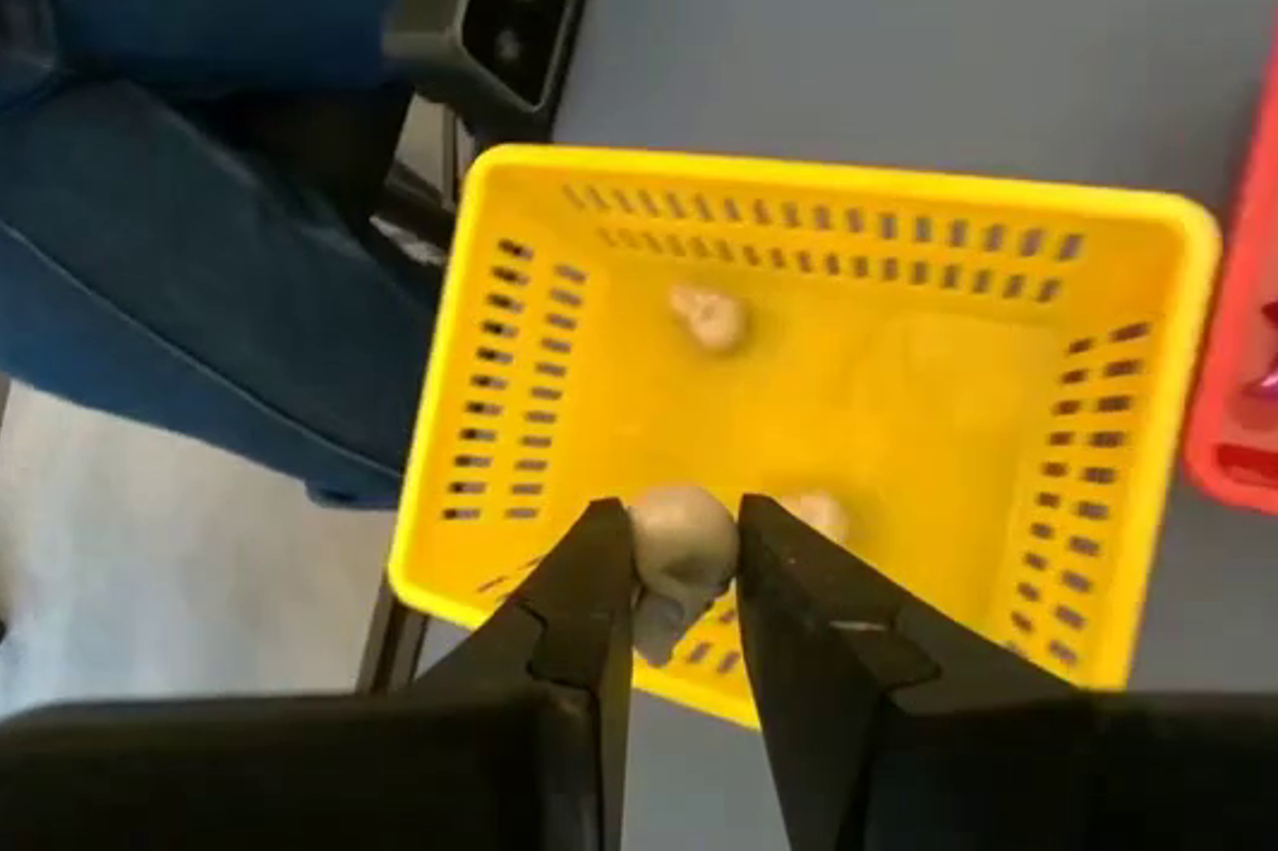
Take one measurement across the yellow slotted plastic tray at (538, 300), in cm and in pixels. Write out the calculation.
True size ≈ 15.2 cm
Edge pixels: (428, 372), (1172, 445)
Size in pixels = √((1172 - 428)² + (445 - 372)²) = 748 px
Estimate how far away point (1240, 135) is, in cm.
17.8
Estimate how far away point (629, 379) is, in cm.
22.8
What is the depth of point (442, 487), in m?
0.195
